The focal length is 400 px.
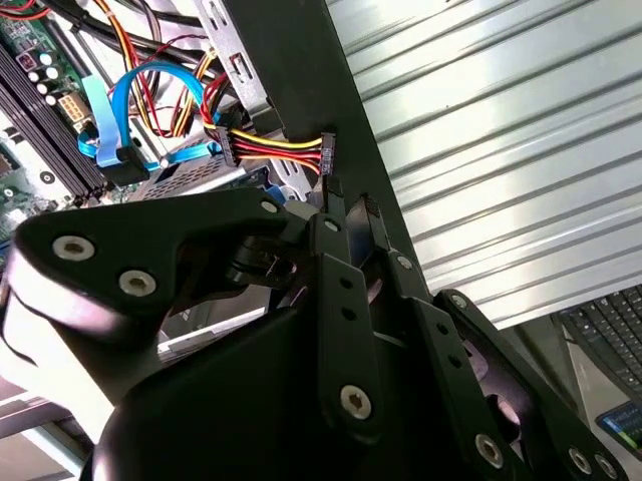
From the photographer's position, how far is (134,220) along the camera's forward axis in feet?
0.27

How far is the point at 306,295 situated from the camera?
0.10 metres

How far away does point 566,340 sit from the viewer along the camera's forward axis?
604 mm

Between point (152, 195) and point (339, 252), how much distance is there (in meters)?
0.18

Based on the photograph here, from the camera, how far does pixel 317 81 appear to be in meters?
0.17

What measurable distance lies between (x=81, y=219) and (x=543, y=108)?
1.264ft

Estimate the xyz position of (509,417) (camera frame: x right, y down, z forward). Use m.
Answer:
(0.048, 0.045, 0.100)

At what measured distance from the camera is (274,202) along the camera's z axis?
0.12 meters

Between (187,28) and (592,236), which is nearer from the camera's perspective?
(187,28)

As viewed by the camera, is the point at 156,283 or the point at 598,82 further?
the point at 598,82

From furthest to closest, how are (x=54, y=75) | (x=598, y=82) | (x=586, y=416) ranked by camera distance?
(x=586, y=416) → (x=598, y=82) → (x=54, y=75)

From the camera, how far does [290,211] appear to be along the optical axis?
12.2cm

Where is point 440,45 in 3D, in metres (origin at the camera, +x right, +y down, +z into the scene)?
(0.098, -0.156, 0.319)

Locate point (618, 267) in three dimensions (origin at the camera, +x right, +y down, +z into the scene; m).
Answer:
(0.337, 0.032, 0.443)

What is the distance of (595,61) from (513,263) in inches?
8.29

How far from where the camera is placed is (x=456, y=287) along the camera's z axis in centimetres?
45.6

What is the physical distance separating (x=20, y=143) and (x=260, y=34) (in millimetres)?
289

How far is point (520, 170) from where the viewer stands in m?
0.38

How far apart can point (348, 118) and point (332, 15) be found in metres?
0.17

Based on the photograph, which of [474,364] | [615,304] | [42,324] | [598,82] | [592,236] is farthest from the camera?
[615,304]

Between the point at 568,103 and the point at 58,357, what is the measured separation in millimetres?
411

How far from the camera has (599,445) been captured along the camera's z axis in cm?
8.8
